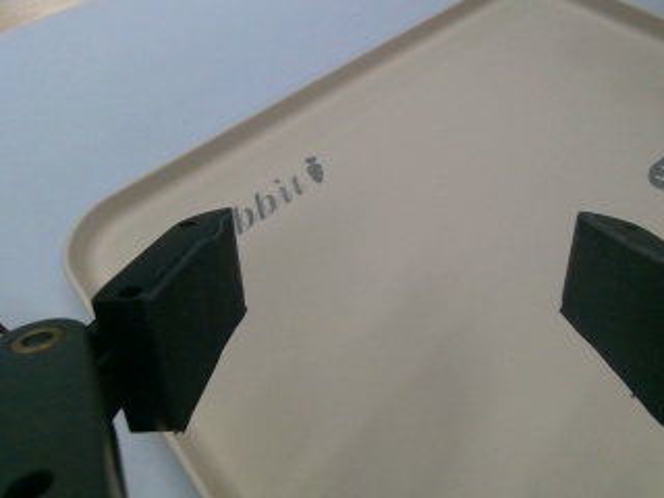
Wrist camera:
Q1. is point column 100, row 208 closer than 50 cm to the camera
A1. Yes

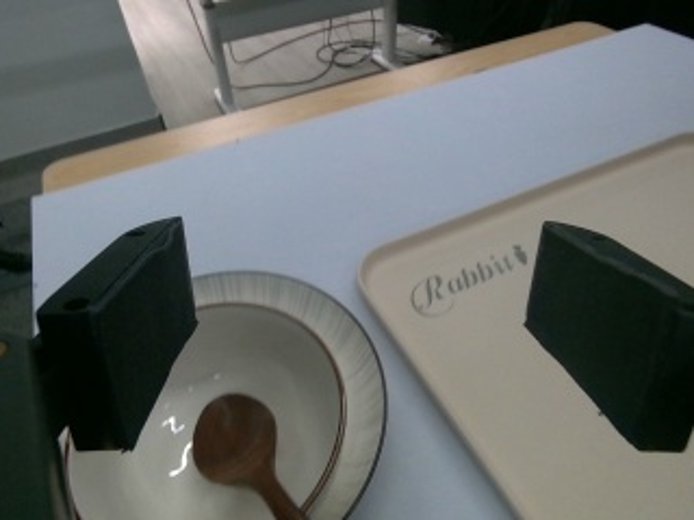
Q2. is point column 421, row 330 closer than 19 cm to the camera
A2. No

